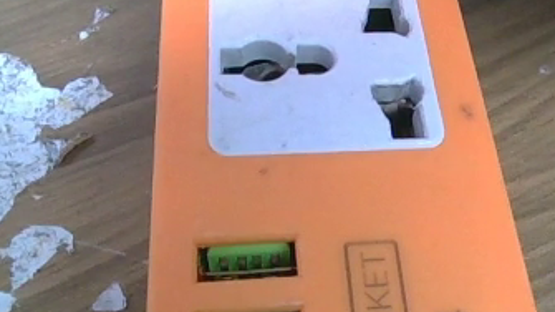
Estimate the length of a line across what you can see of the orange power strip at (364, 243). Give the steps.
True size ~ 4.9 cm
Opposite edges: (151, 243), (517, 243)
Apparent size = 517 - 151 = 366 px
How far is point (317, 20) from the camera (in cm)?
10.2
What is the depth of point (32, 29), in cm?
13.5
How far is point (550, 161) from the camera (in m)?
0.131
